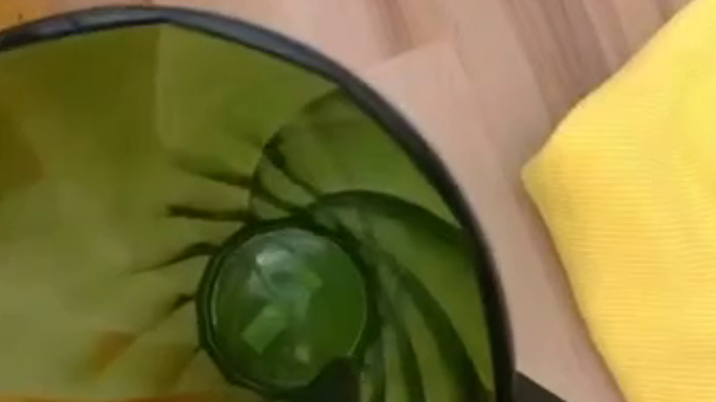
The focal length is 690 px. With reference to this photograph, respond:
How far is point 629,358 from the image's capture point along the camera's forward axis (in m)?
0.219

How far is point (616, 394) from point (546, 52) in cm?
12.0

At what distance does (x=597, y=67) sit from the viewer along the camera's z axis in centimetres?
24.4

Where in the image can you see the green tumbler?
(131, 305)

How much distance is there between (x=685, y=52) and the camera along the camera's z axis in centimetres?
22.4

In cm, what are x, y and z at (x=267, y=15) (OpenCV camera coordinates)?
(-3.2, -6.4, 24.8)

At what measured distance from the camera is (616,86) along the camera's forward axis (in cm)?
21.7

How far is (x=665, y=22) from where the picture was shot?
24.5 cm

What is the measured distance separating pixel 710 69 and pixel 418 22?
9.6cm

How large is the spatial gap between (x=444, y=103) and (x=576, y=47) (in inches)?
1.95

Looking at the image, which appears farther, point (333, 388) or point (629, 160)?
point (629, 160)

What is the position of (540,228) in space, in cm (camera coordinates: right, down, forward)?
(6.2, 1.0, 23.9)

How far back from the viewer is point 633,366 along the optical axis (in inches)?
8.60

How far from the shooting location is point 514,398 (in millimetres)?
88

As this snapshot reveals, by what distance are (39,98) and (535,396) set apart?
82mm

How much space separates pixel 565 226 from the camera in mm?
218

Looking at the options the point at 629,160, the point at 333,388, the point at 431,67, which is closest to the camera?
the point at 333,388
